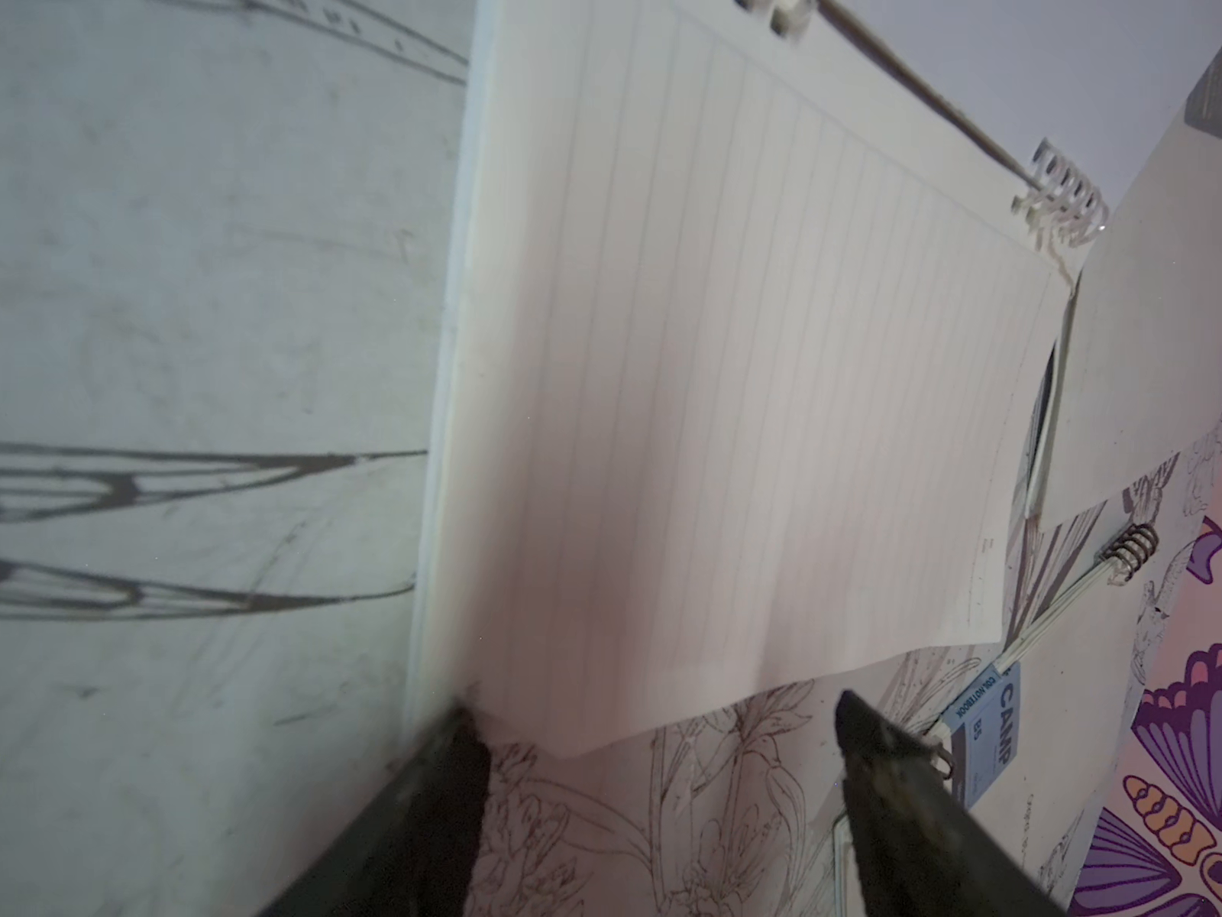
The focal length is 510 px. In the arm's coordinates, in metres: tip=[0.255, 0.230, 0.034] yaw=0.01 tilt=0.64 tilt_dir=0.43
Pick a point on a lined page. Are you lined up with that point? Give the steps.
Lined page: pixel (758, 303)
Where the gripper would land if it went straight down: (600, 668)
Offset right in the picture ≈ 0.039 m
Offset up in the picture ≈ 0.075 m
Picture right, in the arm's axes = (cos(yaw), sin(yaw)) = (cos(0.01), sin(0.01)) = (1.000, 0.010)
Picture up, in the arm's axes = (-sin(yaw), cos(yaw)) = (-0.010, 1.000)
Move = offset right * picture right + offset up * picture up = 0.039 * (1.000, 0.010) + 0.075 * (-0.010, 1.000) = (0.038, 0.075) m
Goal = tip + move = (0.255, 0.230) + (0.038, 0.075) = (0.293, 0.305) m
Length of the move = sqrt(0.038^2 + 0.075^2) = 0.084 m
Lined up (within 0.02 m)? 0.084 >= 0.02, so no
